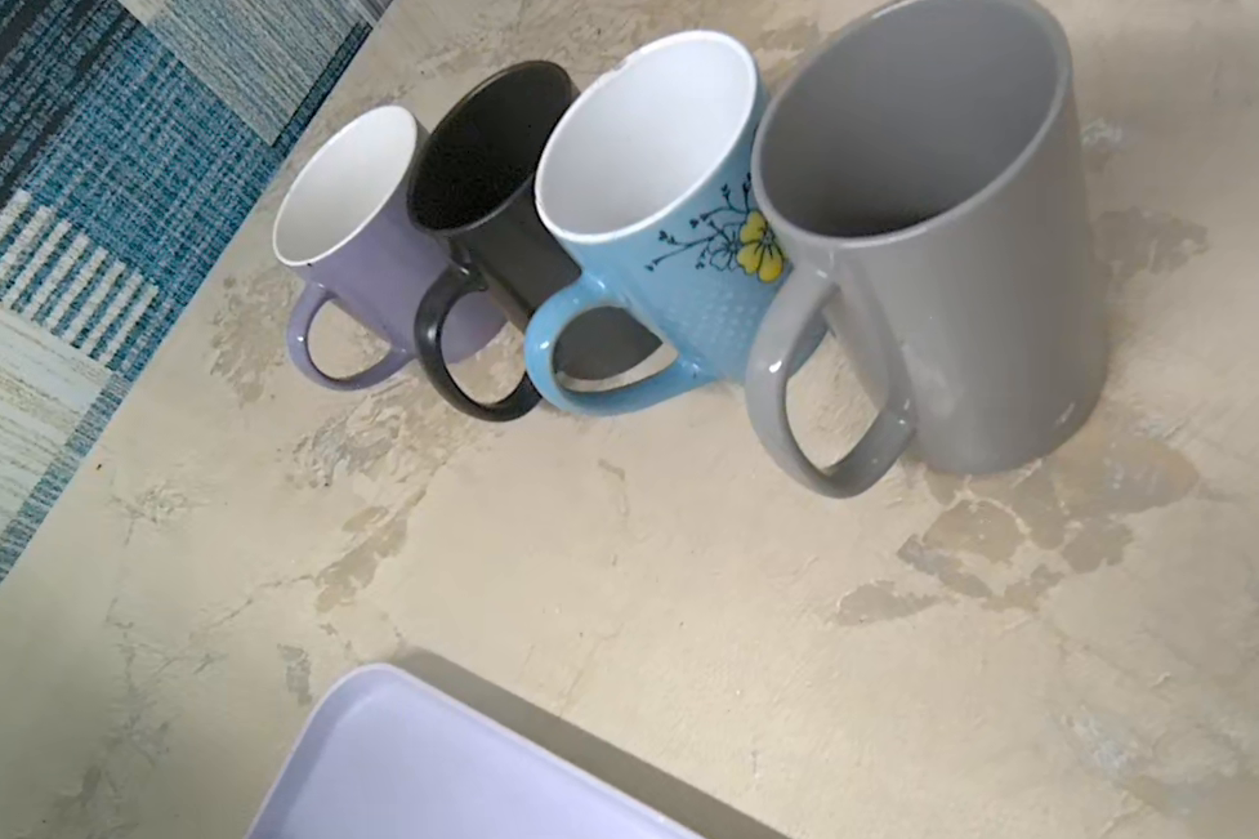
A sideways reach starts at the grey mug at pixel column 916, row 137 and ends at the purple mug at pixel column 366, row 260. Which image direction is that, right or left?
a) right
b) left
b
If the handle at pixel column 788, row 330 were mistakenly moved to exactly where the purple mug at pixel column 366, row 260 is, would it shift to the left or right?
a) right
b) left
b
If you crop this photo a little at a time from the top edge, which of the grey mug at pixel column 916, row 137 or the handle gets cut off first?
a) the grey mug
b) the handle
a
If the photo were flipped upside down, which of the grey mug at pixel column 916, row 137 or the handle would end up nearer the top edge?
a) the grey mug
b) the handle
b
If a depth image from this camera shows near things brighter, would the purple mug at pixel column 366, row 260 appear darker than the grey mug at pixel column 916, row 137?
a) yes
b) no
a
